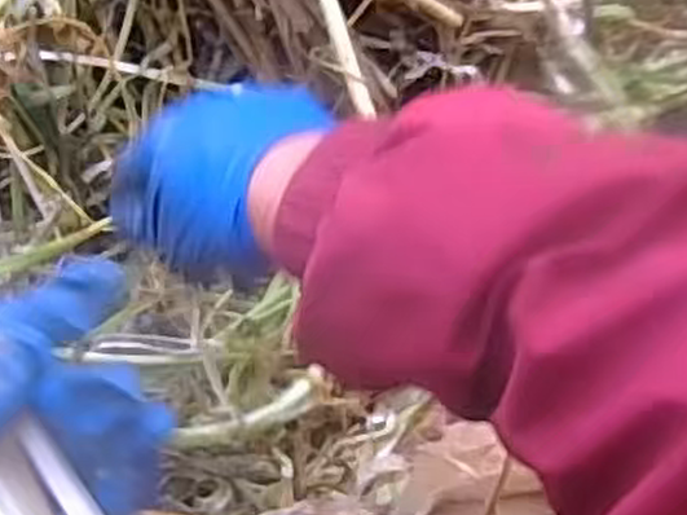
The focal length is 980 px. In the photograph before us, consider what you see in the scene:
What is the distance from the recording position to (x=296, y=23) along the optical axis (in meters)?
0.504

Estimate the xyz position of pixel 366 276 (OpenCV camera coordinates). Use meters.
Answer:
(0.004, 0.006, 0.288)

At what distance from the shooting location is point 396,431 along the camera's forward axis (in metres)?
0.500

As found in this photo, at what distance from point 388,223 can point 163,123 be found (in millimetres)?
242

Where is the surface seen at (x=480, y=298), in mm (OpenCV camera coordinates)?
(34, 12, 284)

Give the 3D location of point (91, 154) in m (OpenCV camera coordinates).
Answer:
(-0.126, -0.051, 0.473)

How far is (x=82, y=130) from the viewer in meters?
0.468

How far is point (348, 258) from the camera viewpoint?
0.951 feet

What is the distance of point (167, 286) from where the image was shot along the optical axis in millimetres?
499

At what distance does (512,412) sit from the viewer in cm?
28.9

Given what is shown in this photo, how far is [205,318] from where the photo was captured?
512 mm

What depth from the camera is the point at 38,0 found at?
462 mm

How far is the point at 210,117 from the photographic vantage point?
507 mm
